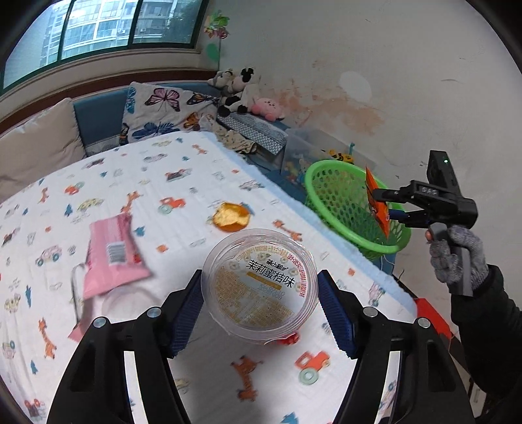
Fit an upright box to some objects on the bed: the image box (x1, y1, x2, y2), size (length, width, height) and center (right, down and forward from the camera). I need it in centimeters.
crumpled gold wrapper: [212, 202, 250, 232], [4.8, 3.9, 2.3], [-4.2, 1.1, 27.8] cm

